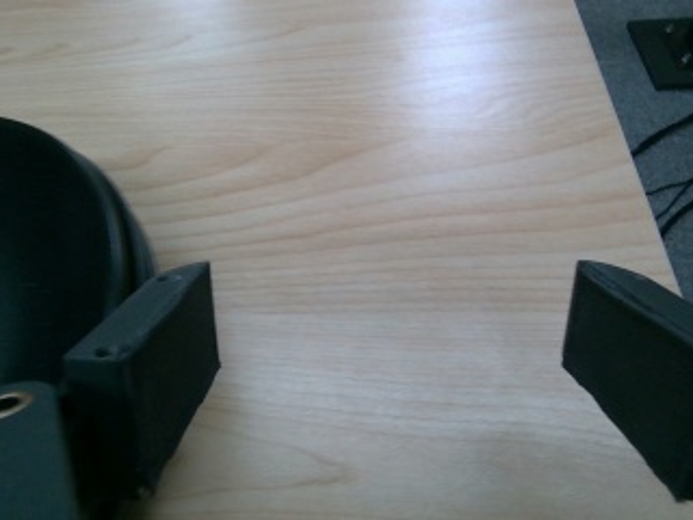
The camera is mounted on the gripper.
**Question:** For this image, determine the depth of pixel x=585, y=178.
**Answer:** 17.9 centimetres.

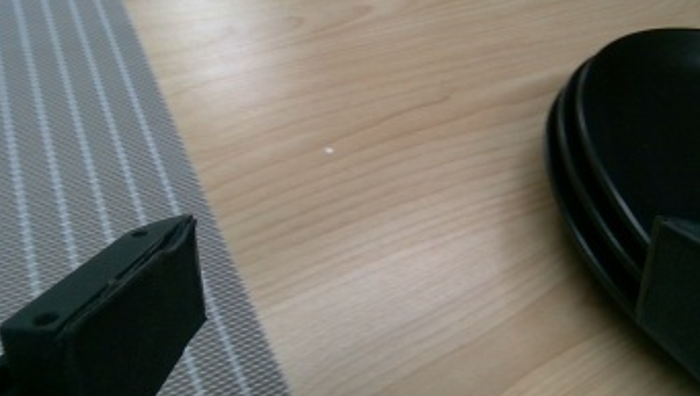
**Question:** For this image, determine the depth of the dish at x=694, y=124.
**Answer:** 20.9 centimetres.

